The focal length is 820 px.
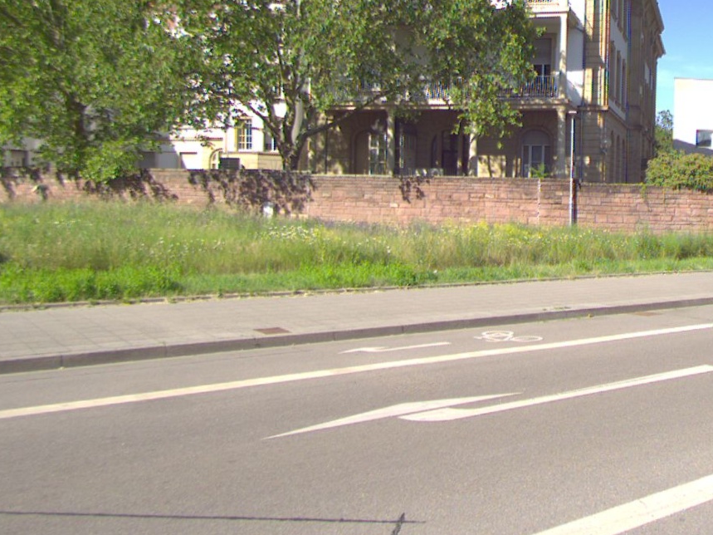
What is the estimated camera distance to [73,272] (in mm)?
11677

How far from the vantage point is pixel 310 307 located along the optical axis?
38.2 ft

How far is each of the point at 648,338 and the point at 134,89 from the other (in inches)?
1038

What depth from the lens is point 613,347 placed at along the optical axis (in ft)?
30.3

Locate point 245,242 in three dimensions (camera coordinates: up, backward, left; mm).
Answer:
(458, -15867, 2006)

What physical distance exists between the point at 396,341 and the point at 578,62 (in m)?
34.4

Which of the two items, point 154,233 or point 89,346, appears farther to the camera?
point 154,233

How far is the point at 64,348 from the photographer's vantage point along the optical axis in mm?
8789

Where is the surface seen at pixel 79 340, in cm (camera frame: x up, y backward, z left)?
(-71, -926, 284)

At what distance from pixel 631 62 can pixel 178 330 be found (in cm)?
4661

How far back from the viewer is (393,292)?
13518 millimetres

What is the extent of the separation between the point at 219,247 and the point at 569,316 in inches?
253

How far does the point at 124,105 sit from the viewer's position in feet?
100

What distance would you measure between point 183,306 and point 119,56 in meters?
21.0

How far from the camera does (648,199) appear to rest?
28.5m

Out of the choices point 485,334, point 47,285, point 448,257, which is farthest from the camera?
point 448,257

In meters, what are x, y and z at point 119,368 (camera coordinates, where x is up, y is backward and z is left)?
(-0.92, -8.45, 2.21)

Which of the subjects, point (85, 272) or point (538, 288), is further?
point (538, 288)

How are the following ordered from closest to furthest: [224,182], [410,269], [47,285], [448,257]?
1. [47,285]
2. [410,269]
3. [448,257]
4. [224,182]

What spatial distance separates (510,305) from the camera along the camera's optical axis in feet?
40.2

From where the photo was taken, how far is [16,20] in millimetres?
38168

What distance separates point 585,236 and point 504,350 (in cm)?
1180

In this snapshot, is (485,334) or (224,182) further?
(224,182)
